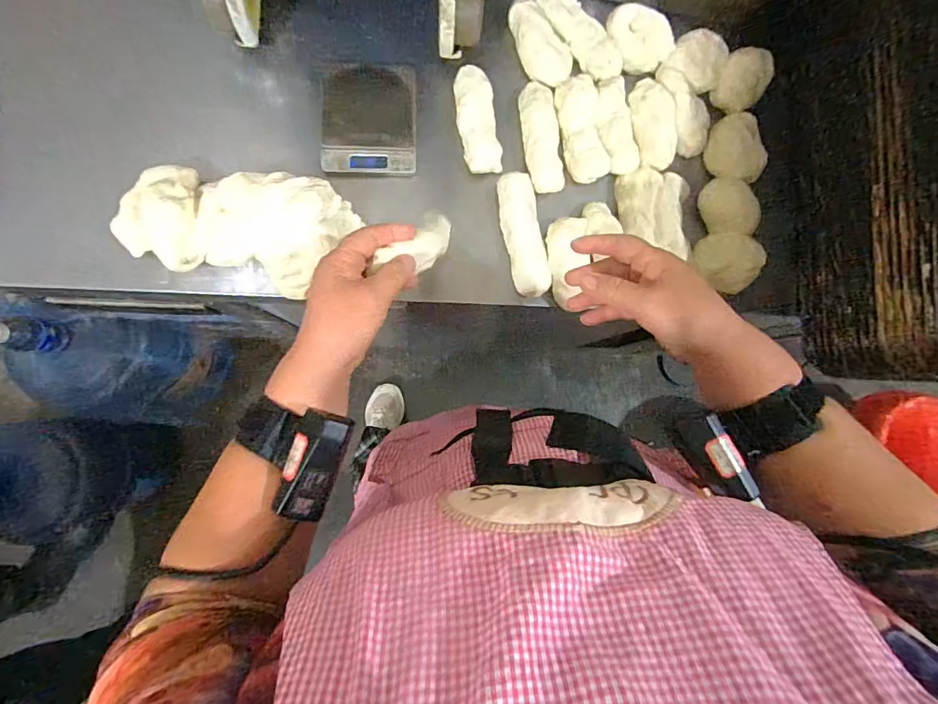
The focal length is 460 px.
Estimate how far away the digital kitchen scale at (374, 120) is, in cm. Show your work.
Endpoints: (368, 64), (368, 174)
Real span ~ 12.3 cm
Span in the image = 174 - 64 = 110 px
Depth = focal length * real span / span in the image = 460 * 12.3 / 110 = 51.4 cm
